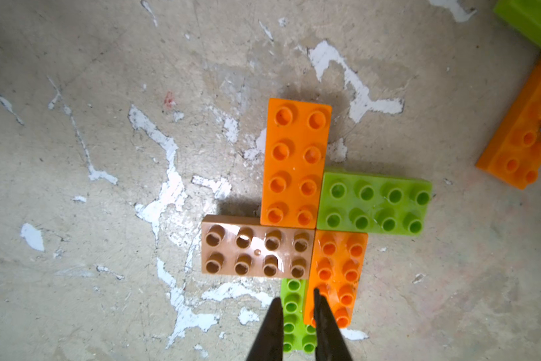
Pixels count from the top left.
Query: Looking at the image, how far left or right of the fingertips is the lime brick at pixel (366,202)?
Result: 3.8 cm to the right
Query: From what the wrist cam shows, up or down to be dead-on the lime brick at pixel (366,202)?
Result: up
